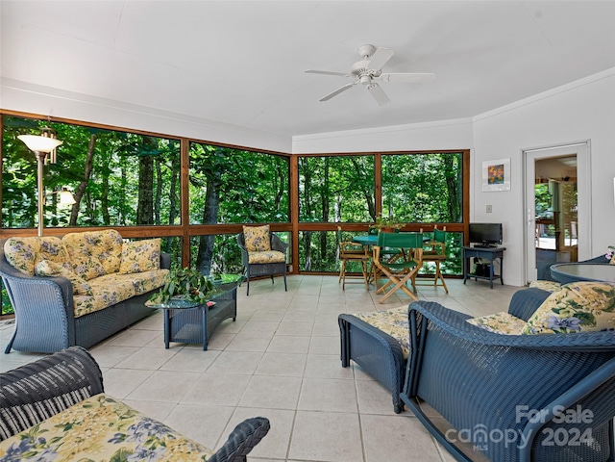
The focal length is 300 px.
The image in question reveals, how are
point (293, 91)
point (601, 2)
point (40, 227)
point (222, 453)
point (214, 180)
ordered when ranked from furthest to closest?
point (214, 180) → point (293, 91) → point (40, 227) → point (601, 2) → point (222, 453)

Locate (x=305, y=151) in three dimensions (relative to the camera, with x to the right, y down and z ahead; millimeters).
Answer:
(-46, -1526, 5727)

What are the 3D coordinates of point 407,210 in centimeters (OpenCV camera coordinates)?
(185, -38, 548)

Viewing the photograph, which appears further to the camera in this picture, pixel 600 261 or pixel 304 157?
pixel 304 157

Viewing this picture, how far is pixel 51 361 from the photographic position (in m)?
1.10

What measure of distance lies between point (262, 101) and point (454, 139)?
3.33 m

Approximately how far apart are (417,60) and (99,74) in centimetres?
345

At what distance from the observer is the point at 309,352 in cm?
242

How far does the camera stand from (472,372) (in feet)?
3.74

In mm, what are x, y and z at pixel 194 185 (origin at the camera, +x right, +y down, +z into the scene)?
(-1846, -746, 4863)

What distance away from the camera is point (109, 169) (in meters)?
4.14

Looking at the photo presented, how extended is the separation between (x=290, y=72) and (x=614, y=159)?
12.9ft

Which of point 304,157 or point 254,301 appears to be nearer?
point 254,301

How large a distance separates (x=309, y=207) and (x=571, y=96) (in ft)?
13.4

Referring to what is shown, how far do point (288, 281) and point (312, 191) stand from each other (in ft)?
5.97

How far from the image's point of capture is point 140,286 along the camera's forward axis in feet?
10.1

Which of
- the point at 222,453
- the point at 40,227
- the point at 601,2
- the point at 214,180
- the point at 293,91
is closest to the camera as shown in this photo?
the point at 222,453

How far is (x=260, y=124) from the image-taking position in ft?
16.6

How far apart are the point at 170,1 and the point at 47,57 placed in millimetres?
1715

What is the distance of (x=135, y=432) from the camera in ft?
2.94

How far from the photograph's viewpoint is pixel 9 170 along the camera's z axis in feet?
11.4

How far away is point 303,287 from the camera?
15.6ft

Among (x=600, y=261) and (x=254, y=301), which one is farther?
(x=254, y=301)
